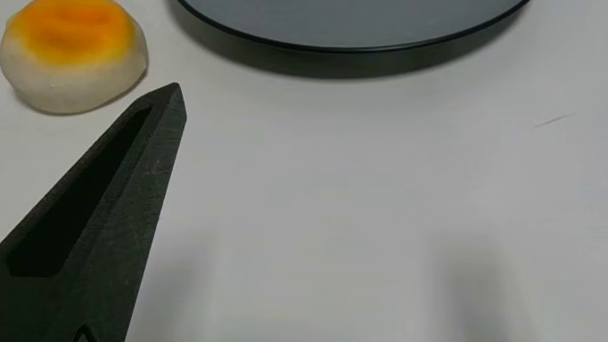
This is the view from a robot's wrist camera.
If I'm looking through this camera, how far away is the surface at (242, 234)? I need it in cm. approx. 22.5 cm
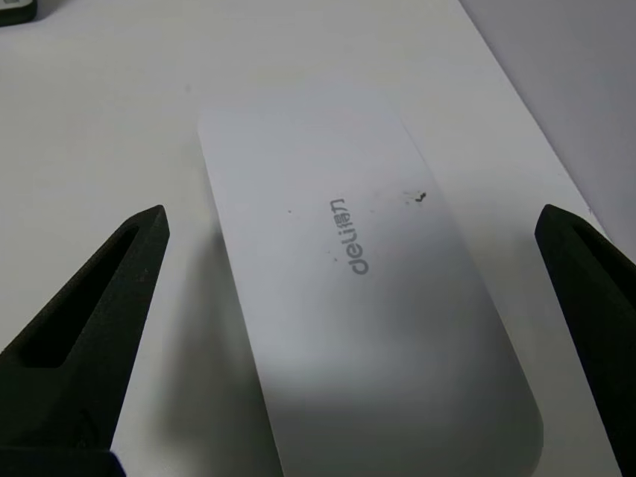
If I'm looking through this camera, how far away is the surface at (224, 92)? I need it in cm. approx. 21.6 cm
